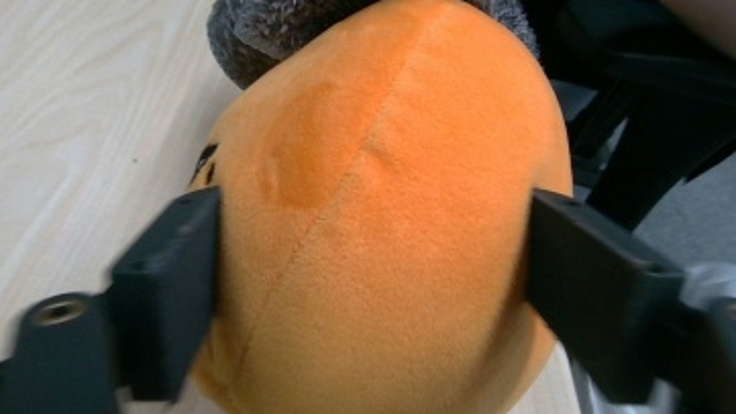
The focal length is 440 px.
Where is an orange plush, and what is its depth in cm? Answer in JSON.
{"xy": [388, 145], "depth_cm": 8.2}
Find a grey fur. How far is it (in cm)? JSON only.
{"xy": [274, 11], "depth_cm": 14.8}
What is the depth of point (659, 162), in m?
0.43
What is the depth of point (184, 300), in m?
0.07
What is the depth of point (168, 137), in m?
0.22
